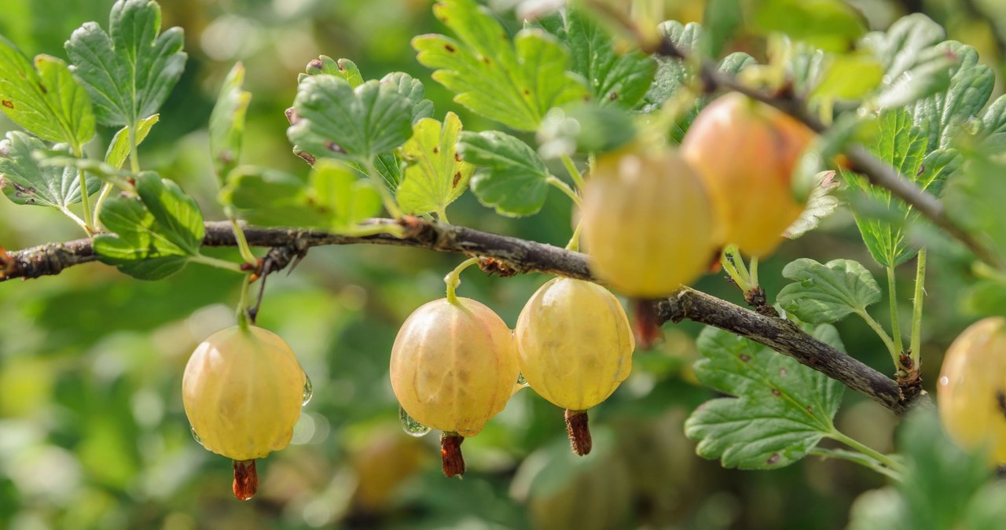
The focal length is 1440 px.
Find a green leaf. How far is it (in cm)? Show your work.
Location: (761, 401)
Opposite edges: (695, 410), (840, 401)
Apparent size = √((840 − 695)² + (410 − 401)²) = 145 px
Physical size ≈ 2.4 cm
Distance from the camera = focal length × physical size ÷ apparent size = 1440 × 2.4 ÷ 145 = 23.8 cm
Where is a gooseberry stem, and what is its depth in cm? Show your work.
Location: (918, 309)
Opposite edges: (916, 368), (922, 248)
Apparent size = √((922 − 916)² + (368 − 248)²) = 120 px
Physical size ≈ 1.8 cm
Distance from the camera = focal length × physical size ÷ apparent size = 1440 × 1.8 ÷ 120 = 21.6 cm
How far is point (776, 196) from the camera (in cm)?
16.7
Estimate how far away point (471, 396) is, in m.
0.209
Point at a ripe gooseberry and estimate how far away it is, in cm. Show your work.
Location: (243, 399)
Opposite edges: (240, 326), (244, 498)
Apparent size = √((244 − 240)² + (498 − 326)²) = 172 px
Physical size ≈ 2.5 cm
Distance from the camera = focal length × physical size ÷ apparent size = 1440 × 2.5 ÷ 172 = 20.9 cm
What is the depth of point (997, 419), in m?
0.178
